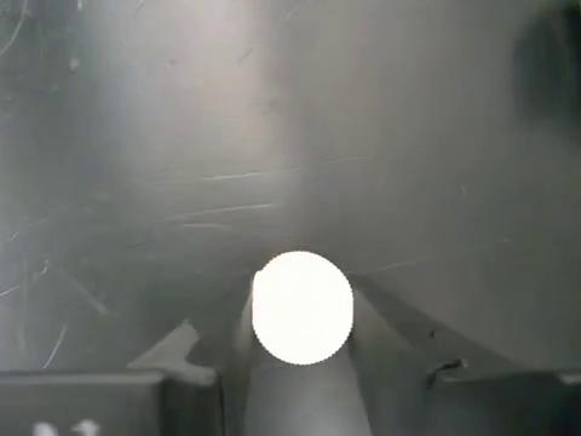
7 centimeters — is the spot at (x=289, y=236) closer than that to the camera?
No.

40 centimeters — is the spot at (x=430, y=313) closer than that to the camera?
Yes.

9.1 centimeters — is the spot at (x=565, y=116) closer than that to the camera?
No.

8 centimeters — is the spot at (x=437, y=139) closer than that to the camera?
No.

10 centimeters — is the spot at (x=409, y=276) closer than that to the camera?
No.

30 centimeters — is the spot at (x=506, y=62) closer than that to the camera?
Yes.

